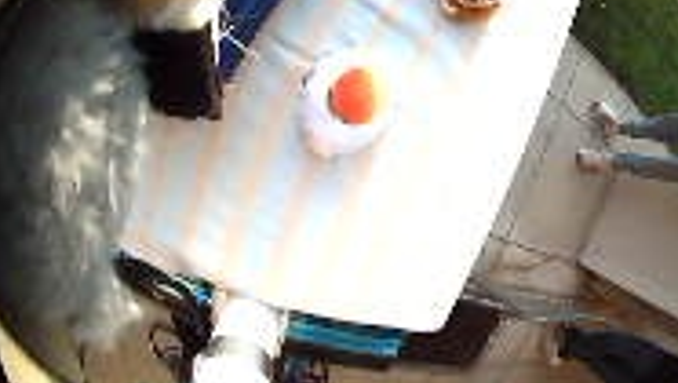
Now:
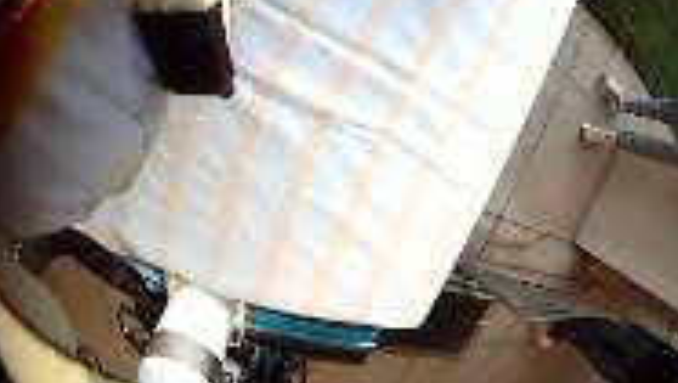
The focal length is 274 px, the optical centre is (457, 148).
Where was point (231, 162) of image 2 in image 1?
[294, 193]
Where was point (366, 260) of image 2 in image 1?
[399, 270]
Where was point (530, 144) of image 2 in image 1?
[530, 170]
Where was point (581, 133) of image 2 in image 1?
[578, 158]
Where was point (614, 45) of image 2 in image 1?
[605, 71]
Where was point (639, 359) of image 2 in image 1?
[648, 369]
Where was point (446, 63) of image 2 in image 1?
[460, 115]
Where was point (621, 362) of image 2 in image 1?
[630, 374]
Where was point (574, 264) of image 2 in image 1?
[578, 284]
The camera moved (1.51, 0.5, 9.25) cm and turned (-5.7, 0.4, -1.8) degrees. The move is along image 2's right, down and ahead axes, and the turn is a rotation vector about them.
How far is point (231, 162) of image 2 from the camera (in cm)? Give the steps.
Same point in image 1: (294, 193)
Lens distortion: too large to triangulate
Depth by eye ≈ 22.5 cm
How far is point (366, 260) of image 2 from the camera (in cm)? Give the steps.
Same point in image 1: (399, 270)
Lens distortion: too large to triangulate
Depth by eye ≈ 30.8 cm
